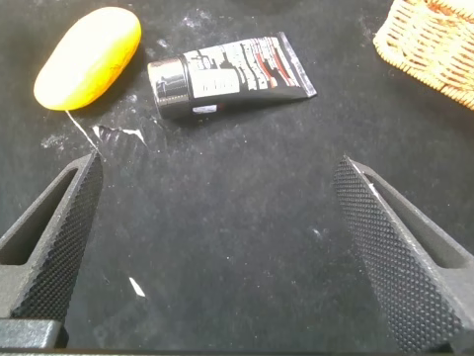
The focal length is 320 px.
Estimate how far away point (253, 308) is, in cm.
21.7
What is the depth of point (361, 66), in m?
0.262
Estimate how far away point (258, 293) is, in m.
0.220
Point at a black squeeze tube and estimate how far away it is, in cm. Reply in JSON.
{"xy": [225, 80], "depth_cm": 25.2}
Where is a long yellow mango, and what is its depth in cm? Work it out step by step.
Location: (87, 57)
Edge pixels: (61, 39), (115, 80)
Apparent size = sqrt((115 - 61)**2 + (80 - 39)**2) = 68 px
Actual size ~ 6.1 cm
Distance = focal length * actual size / apparent size = 320 * 6.1 / 68 = 28.7 cm
